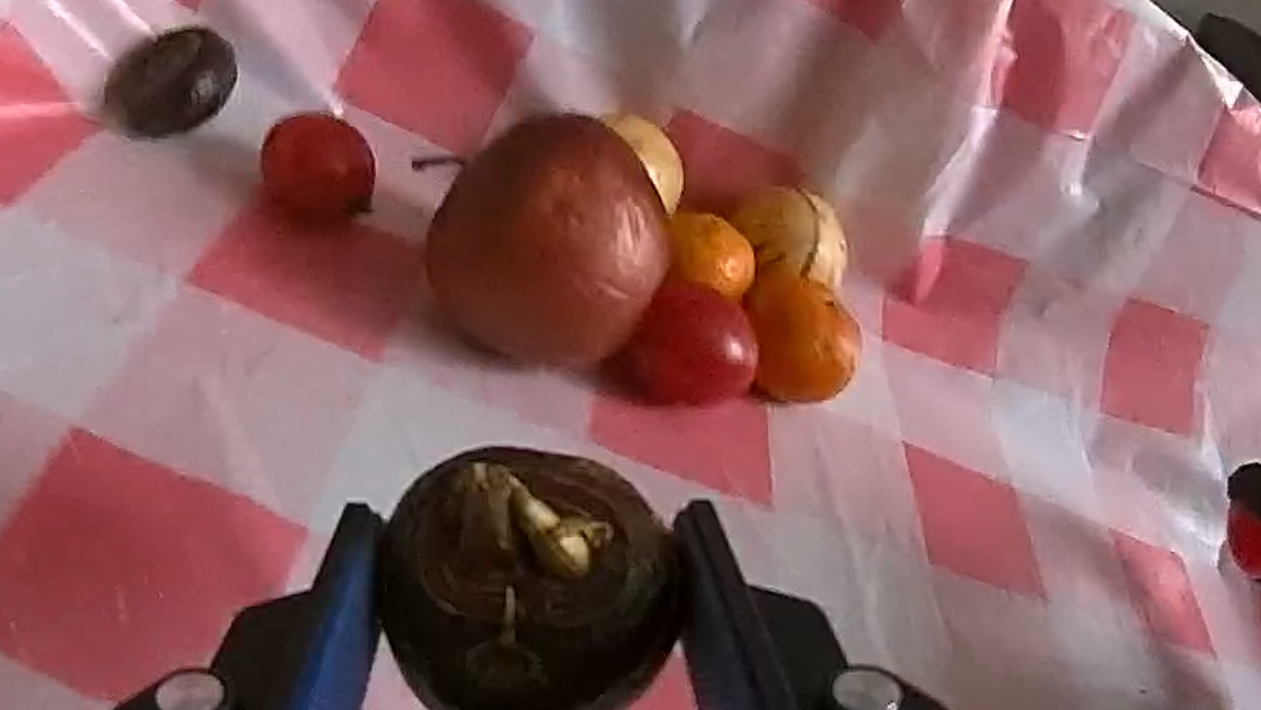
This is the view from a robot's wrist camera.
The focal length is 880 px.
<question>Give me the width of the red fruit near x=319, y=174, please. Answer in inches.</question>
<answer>approx. 1.3in</answer>
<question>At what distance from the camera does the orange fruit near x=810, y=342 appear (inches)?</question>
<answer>approx. 10.1in</answer>
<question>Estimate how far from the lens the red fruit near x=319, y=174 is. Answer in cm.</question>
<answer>approx. 24.4cm</answer>
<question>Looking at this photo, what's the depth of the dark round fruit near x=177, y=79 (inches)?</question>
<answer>approx. 9.8in</answer>
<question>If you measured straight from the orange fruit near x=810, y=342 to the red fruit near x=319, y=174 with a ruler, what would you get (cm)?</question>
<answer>approx. 15.3cm</answer>
